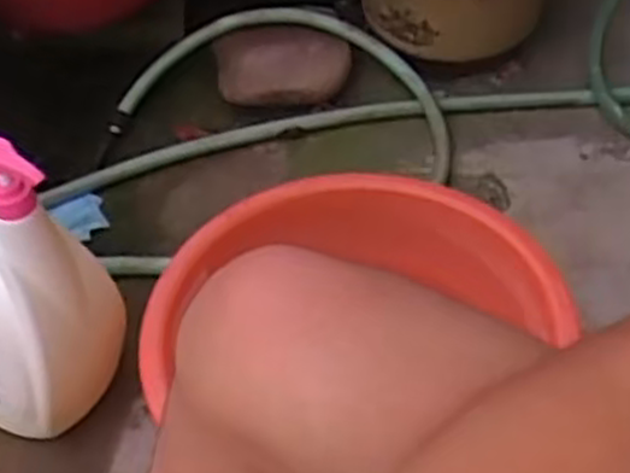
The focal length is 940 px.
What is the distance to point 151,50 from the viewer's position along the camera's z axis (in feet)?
4.025

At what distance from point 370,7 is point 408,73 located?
93 mm

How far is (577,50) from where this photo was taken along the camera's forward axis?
4.052ft

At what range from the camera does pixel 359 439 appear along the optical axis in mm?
359

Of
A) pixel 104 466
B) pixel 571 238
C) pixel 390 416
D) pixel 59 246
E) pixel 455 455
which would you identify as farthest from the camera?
pixel 571 238

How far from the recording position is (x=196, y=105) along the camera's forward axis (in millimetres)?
1191

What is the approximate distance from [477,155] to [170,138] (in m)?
0.366

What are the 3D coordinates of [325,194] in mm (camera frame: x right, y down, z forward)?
(10, -40, 895)

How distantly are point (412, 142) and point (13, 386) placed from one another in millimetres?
533

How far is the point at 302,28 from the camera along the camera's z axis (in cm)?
117.0

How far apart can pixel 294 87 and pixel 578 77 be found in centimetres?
40.2

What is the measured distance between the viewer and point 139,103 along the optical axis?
1.181 meters

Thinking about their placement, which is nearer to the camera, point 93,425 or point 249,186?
point 93,425

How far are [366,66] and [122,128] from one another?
0.312 metres

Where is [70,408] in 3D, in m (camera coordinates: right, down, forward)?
(-0.214, 0.150, 0.819)

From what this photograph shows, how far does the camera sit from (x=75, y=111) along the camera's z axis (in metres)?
1.146

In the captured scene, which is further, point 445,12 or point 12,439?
point 445,12

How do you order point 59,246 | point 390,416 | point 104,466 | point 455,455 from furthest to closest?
1. point 104,466
2. point 59,246
3. point 390,416
4. point 455,455

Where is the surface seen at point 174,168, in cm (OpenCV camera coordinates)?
(-16.6, -8.0, 109.4)

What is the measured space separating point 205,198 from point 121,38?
282 millimetres

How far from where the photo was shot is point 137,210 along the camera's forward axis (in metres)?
1.062

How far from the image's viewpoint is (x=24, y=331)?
76.9 centimetres

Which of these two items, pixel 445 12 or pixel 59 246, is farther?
pixel 445 12
